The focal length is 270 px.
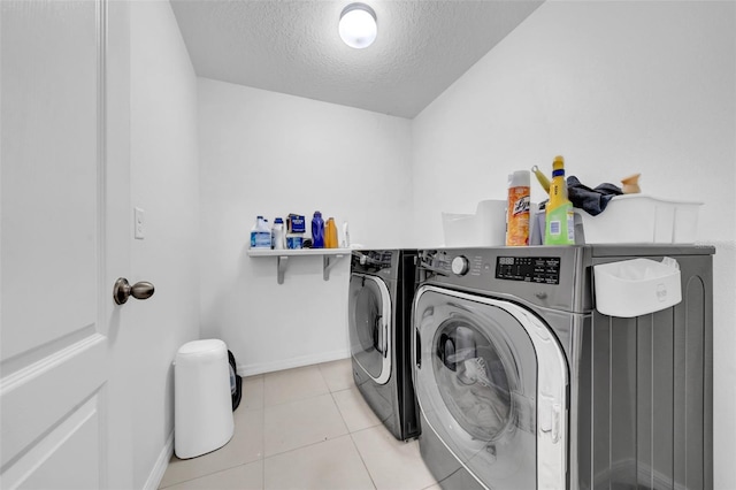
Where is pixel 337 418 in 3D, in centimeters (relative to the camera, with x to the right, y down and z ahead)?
(-19, 107, 166)

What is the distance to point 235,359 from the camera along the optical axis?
2.15 metres

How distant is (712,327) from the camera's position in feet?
3.22

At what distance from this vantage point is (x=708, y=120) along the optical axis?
101 cm

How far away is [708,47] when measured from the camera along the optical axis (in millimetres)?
1011

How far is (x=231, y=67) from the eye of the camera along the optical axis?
2.03 meters

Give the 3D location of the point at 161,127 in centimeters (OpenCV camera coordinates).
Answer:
(-105, -60, 137)

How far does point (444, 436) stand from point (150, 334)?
4.40ft

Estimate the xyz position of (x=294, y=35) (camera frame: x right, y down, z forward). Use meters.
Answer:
(-0.47, -1.35, 1.73)

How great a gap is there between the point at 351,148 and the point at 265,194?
93 centimetres

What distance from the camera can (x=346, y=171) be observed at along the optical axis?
2.59 meters

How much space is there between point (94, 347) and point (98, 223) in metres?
0.26

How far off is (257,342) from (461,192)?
211cm

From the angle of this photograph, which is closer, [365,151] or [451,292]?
[451,292]

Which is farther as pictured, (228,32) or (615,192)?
(228,32)

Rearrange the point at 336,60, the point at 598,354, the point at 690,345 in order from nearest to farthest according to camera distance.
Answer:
the point at 598,354 → the point at 690,345 → the point at 336,60

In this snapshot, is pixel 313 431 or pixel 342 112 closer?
pixel 313 431

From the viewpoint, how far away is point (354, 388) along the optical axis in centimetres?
200

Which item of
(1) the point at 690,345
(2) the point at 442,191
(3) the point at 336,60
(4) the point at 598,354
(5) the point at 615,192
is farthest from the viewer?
(2) the point at 442,191

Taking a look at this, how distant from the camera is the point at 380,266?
156cm

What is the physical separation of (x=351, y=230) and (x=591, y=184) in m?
1.80

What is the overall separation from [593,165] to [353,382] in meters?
2.06

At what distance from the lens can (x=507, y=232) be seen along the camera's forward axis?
1231 millimetres
